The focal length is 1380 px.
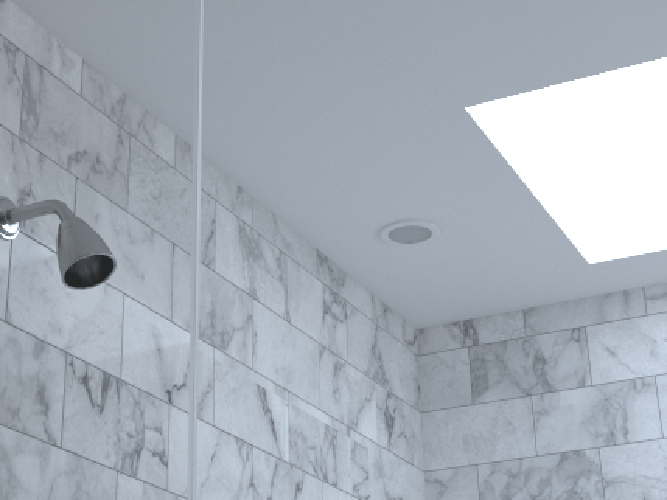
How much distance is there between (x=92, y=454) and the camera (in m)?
4.99

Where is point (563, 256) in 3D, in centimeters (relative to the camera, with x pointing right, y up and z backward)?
(100, -3, -605)

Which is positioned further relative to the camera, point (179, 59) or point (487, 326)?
point (487, 326)

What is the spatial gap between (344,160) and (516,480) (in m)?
1.54

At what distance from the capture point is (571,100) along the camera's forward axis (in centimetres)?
266

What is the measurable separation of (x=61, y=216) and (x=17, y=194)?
0.92 feet

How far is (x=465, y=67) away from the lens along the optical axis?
5.69 metres

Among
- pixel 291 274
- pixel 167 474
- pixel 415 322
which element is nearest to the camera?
pixel 167 474

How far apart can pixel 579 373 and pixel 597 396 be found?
0.47 feet

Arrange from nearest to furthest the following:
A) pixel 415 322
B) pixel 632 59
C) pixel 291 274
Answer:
1. pixel 632 59
2. pixel 291 274
3. pixel 415 322

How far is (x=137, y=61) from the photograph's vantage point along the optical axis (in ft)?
19.3

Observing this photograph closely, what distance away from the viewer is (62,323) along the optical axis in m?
5.25

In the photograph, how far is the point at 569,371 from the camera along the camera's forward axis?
6.02 meters

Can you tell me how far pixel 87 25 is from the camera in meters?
5.88

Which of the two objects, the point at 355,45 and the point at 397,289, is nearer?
the point at 355,45

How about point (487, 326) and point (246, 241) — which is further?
point (487, 326)

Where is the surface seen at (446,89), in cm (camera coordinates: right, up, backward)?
(47, 67, -574)

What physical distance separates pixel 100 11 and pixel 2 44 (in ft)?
1.43

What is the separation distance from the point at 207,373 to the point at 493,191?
4.81 feet

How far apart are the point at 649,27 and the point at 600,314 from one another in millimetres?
1327

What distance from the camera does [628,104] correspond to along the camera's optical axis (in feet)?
8.58

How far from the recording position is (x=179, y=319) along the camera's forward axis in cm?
551

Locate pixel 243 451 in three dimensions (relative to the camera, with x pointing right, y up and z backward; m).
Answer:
(-0.35, -0.78, -5.34)
